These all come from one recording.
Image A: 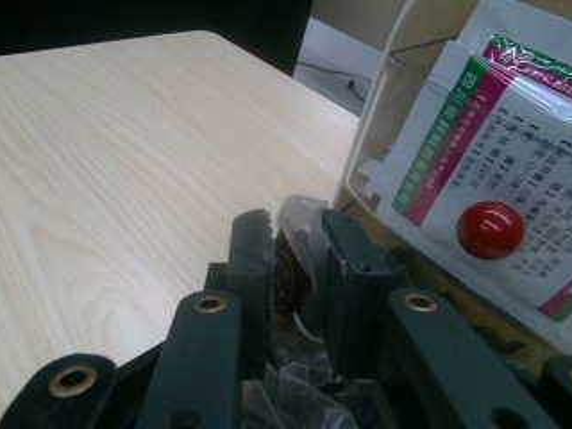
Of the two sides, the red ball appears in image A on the right.
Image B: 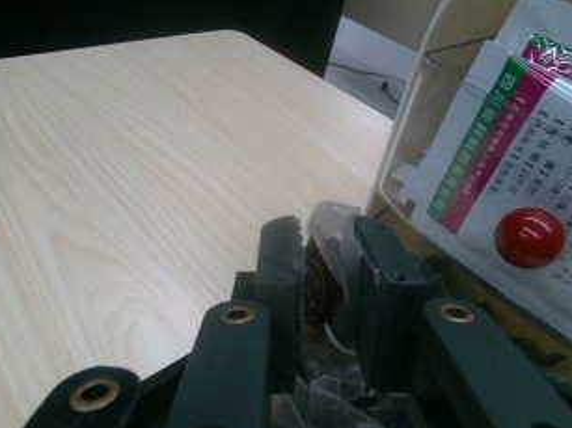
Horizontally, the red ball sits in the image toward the right.
